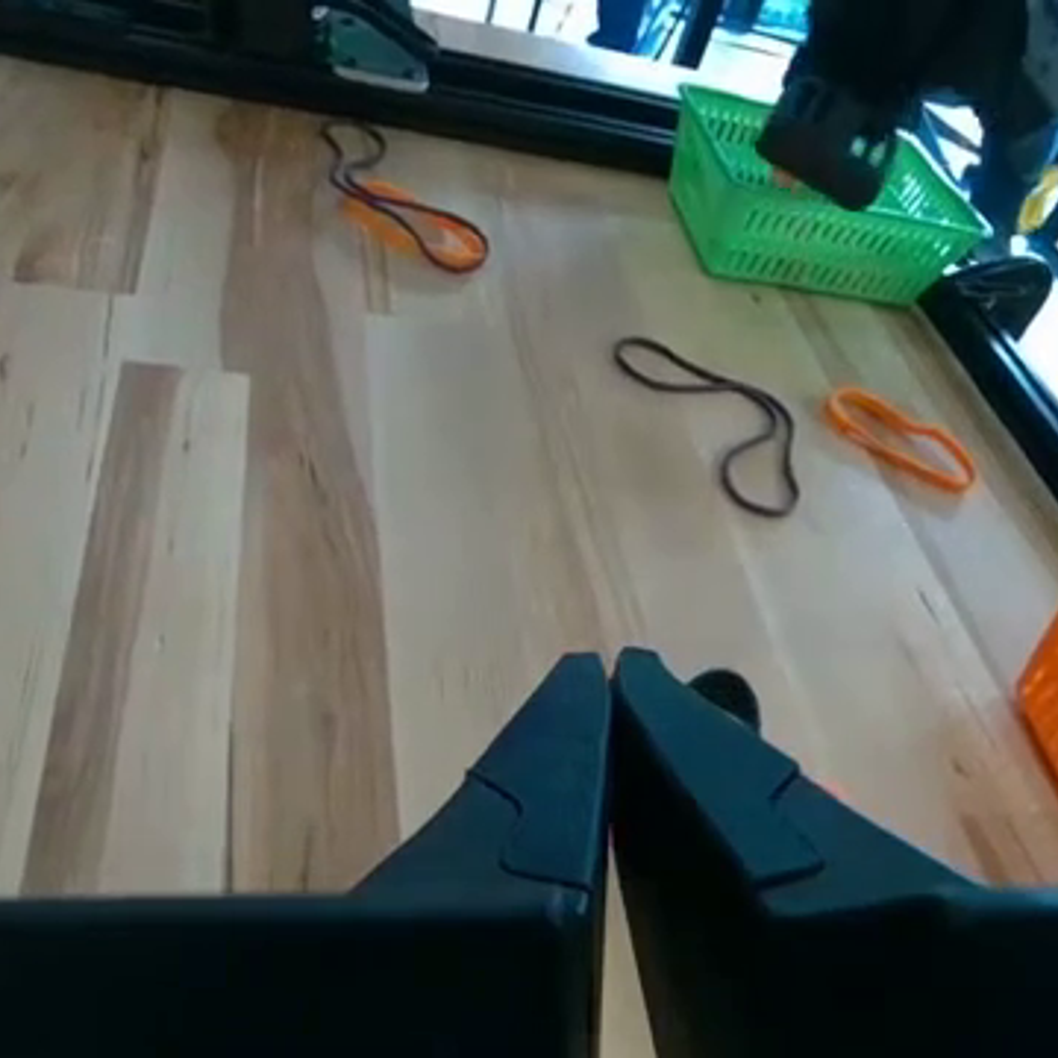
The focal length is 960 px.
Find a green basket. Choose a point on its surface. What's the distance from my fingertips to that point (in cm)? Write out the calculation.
Where the fingertips would meet: pixel (620, 689), depth ≈ 10.9 cm
Green basket: pixel (774, 236), depth ≈ 47.6 cm
Forward = object depth - fingertip depth = 47.6 - 10.9 = 36.7 cm
Right of the fingertips ≈ 11.2 cm
Down from the fingertips ≈ -16.3 cm
Total distance = √(forward² + right² + down²) = √(36.7² + 11.2² + (-16.3)²) = 41.7 cm
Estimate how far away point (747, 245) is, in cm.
47.9
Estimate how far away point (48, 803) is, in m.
0.228
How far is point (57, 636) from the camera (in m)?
0.259
